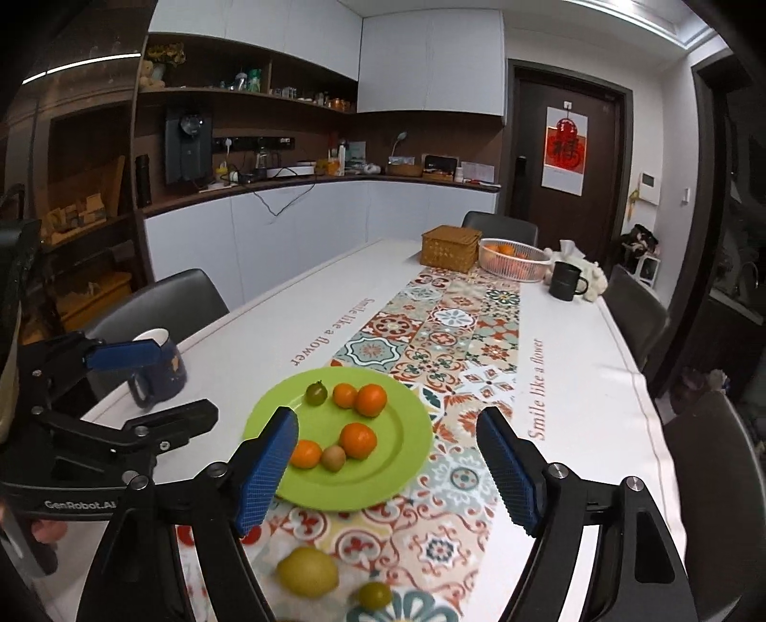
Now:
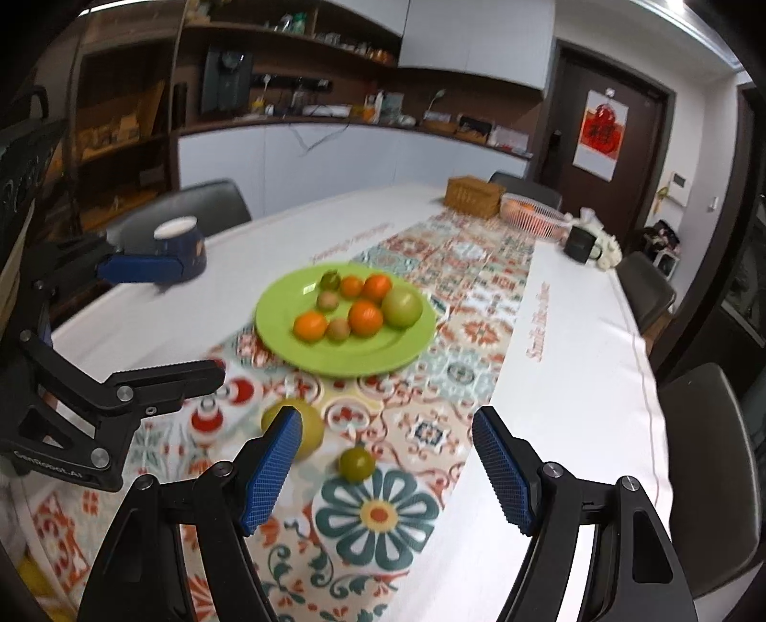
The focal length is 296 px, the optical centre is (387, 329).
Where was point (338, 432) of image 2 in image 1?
[351, 563]
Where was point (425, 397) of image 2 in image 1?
[431, 513]
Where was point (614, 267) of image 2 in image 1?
[601, 295]
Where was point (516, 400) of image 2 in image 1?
hidden
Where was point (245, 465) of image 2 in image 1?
on the gripper
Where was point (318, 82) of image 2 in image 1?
[279, 140]
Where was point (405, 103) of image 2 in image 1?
[368, 151]
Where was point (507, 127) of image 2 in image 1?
[472, 160]
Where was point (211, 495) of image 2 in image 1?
on the gripper
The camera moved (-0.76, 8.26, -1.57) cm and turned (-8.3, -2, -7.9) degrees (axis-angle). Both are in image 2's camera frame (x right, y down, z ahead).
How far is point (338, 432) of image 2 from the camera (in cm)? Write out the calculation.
Same point in image 1: (351, 563)
Lens distortion: too large to triangulate
Depth ≈ 24.8 cm
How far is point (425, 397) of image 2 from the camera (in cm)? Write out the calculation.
Same point in image 1: (431, 513)
Lens distortion: too large to triangulate
Depth ≈ 29.1 cm
